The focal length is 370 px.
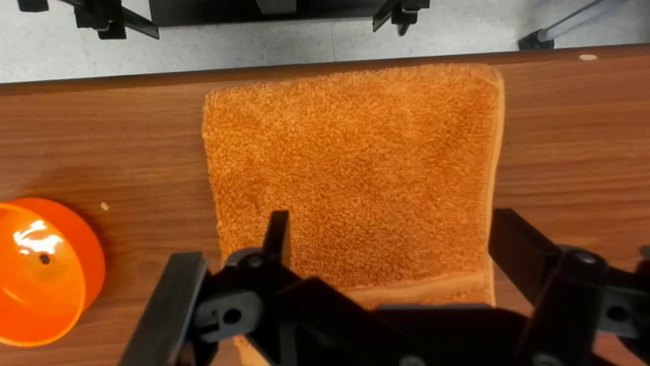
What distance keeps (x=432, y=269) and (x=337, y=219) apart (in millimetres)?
80

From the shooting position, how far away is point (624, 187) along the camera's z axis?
27.6 cm

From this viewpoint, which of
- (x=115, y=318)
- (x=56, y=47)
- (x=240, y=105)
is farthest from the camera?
(x=56, y=47)

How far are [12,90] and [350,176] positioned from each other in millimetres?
221

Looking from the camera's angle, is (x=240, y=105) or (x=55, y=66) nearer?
(x=240, y=105)

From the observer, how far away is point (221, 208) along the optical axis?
241mm

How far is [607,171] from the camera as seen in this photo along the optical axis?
272 mm

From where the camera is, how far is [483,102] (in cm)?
23.6

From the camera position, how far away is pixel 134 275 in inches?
10.68

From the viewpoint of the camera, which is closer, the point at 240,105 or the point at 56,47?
the point at 240,105

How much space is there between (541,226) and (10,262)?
0.379 m

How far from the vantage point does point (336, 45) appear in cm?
103.3

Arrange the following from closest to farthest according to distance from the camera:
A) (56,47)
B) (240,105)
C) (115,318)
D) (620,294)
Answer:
(620,294)
(240,105)
(115,318)
(56,47)

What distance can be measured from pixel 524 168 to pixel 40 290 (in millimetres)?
352

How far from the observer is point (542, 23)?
1.041 meters

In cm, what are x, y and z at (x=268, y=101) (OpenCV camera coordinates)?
(-3.5, -5.0, 22.4)

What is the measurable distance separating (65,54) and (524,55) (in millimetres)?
1170

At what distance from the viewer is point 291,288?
95 millimetres

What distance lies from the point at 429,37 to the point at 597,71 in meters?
0.864

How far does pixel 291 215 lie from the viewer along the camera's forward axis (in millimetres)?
250

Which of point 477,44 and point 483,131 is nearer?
point 483,131

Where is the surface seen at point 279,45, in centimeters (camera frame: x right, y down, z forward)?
(-13.1, -38.3, 102.6)

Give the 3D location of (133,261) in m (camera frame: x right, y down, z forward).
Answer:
(-0.139, 0.055, 0.268)
